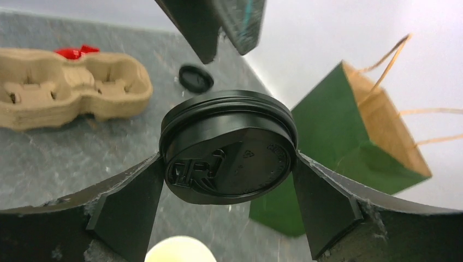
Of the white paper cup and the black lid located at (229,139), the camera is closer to the black lid.
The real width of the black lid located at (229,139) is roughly 2.9 inches.
